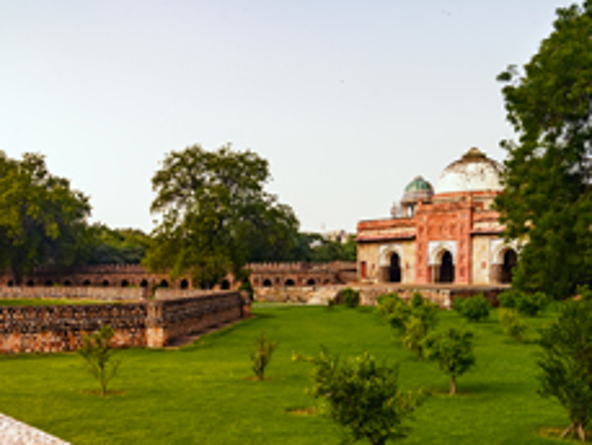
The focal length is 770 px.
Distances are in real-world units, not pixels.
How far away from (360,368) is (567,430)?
12.2 ft

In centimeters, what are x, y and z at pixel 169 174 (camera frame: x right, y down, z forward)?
(-624, -223, 3761)

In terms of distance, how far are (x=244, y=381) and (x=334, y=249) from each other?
56622 mm

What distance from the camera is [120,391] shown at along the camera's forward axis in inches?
517

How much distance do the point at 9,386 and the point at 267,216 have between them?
2591cm

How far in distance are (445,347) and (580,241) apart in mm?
12403

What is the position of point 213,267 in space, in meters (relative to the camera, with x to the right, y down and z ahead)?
(-3.95, 2.19, 36.01)

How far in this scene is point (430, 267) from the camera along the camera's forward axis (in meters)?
46.9

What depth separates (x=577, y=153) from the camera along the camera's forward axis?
25068 millimetres

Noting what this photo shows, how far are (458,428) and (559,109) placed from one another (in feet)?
53.0

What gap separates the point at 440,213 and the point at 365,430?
39826 millimetres

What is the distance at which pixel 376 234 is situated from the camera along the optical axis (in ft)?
166

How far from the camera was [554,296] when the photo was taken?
32.0m

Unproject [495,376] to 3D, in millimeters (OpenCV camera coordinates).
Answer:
(3960, 3158, 15865)

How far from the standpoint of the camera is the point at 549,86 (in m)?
24.5

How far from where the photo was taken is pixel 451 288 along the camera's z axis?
4045cm

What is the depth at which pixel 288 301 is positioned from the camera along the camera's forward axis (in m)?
52.8

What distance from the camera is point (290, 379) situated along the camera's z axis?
15096mm
